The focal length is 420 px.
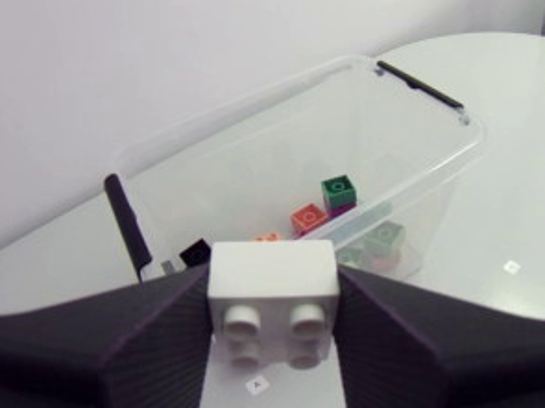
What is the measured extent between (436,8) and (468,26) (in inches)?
6.69

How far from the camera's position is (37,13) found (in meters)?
0.41

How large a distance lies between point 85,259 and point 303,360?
0.47 metres

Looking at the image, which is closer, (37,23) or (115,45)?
(37,23)

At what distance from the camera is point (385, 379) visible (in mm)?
64

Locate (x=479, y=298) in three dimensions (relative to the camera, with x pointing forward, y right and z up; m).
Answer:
(0.389, 0.212, -0.101)

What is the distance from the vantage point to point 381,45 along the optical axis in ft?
2.60

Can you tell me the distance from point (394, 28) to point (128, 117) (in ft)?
1.85

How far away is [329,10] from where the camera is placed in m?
0.67

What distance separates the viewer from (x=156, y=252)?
0.888ft

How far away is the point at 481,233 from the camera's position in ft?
1.47

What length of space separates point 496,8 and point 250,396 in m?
1.15

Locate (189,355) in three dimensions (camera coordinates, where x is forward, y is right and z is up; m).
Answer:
(0.080, -0.017, -0.031)

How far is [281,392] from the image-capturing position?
0.36 metres

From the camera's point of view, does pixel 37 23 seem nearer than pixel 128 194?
No

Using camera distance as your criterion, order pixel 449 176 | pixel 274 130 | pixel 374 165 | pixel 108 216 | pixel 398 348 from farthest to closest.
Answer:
pixel 108 216 > pixel 374 165 > pixel 274 130 > pixel 449 176 > pixel 398 348

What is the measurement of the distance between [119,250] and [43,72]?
0.25 metres

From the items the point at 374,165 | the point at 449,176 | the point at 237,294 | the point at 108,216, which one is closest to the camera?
the point at 237,294

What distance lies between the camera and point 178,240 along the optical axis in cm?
42.2

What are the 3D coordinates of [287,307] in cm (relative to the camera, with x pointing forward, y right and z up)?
(10.0, 0.4, -2.5)

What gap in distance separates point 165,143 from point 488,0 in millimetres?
1021

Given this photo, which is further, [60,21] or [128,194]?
[60,21]

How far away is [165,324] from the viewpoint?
0.219 ft
